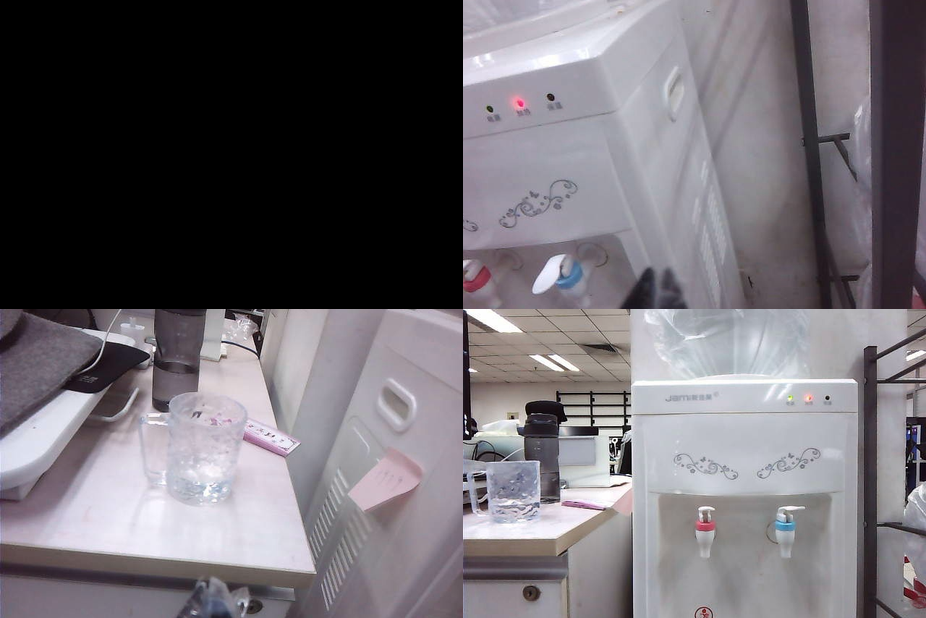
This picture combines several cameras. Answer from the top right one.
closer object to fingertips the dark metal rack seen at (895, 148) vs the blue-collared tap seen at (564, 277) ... the dark metal rack
